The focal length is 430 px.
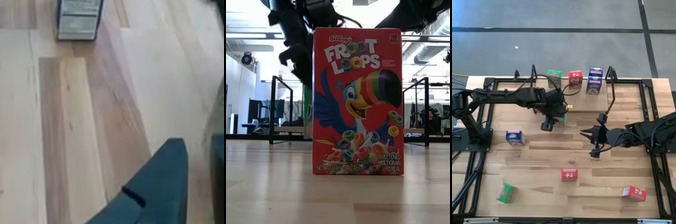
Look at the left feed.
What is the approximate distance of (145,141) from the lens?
1.222 ft

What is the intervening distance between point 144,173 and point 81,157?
0.27 m

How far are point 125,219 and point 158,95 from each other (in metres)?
0.35

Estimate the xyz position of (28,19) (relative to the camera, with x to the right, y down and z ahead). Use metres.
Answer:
(-0.086, -0.097, 0.451)

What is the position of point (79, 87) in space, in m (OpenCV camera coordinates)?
(-0.029, -0.023, 0.401)

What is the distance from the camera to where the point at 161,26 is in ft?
1.57

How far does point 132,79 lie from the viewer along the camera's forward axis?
0.42 metres

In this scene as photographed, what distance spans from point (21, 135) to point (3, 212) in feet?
0.22

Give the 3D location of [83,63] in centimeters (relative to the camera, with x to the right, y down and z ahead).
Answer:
(-2.6, -4.8, 42.2)

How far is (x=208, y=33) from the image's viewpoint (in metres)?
0.48

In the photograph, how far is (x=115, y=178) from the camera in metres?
0.34

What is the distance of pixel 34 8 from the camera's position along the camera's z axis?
0.46 meters

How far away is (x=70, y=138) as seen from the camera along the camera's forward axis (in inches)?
14.28

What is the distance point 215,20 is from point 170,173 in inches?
17.83

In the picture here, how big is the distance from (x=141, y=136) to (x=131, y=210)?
0.31 meters

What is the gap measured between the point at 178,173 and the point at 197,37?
415 millimetres

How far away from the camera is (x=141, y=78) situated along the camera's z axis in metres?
0.42

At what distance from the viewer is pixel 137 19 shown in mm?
480
